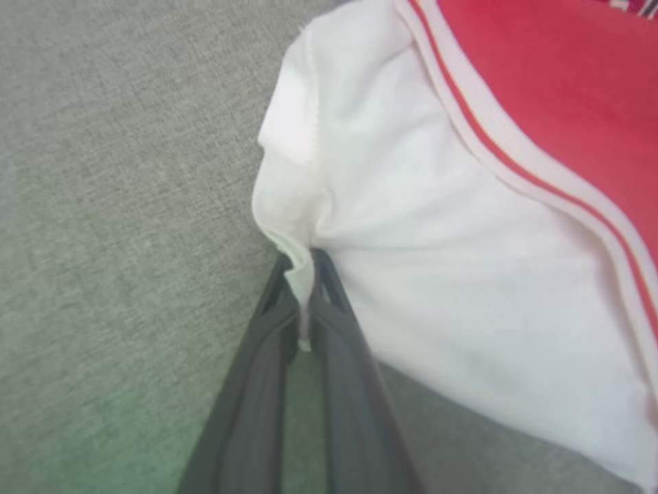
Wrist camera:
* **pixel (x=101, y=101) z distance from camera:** 0.10 m.
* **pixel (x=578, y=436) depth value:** 0.09 m.
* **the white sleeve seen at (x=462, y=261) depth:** 0.10 m.
